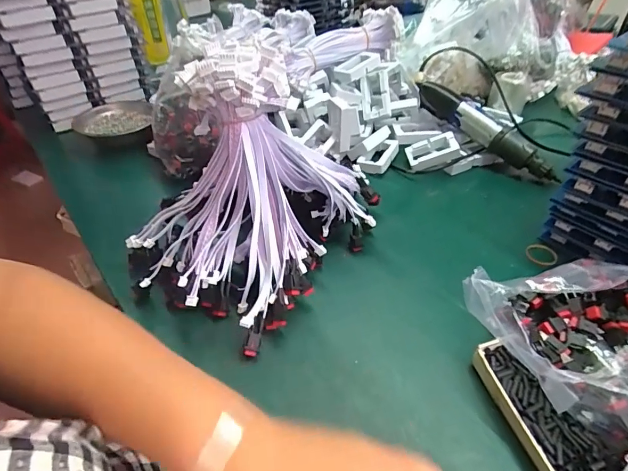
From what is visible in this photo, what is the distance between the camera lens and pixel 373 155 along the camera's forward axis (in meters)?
0.572

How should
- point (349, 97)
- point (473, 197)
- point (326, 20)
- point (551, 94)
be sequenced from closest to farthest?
point (473, 197) < point (349, 97) < point (551, 94) < point (326, 20)

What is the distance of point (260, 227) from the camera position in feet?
1.250

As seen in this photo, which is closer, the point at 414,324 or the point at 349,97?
the point at 414,324

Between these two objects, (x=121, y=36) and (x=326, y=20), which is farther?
(x=326, y=20)

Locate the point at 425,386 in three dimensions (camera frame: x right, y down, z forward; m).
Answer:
(0.093, 0.127, 0.335)

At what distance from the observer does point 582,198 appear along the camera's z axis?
1.337ft

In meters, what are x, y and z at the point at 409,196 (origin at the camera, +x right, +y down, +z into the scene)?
(0.123, -0.050, 0.522)

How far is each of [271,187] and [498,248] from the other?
0.260 meters

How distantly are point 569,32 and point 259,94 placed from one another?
725 mm

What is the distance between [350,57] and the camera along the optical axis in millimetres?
631

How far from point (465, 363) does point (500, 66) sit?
1.741 feet

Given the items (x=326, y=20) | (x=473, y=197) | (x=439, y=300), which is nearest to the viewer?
(x=439, y=300)

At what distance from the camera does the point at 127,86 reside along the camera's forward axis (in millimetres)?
740

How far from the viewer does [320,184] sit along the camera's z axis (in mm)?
428

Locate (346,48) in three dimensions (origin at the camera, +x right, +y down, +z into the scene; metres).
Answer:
(0.050, -0.290, 0.632)

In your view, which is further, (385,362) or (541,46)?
(541,46)

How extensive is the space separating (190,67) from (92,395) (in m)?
0.267

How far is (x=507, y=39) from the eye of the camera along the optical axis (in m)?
0.662

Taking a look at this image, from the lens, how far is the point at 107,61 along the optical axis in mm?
708

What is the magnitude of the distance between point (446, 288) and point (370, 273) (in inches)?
3.10

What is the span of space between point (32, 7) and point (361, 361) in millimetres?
701

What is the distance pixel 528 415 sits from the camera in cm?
29.1
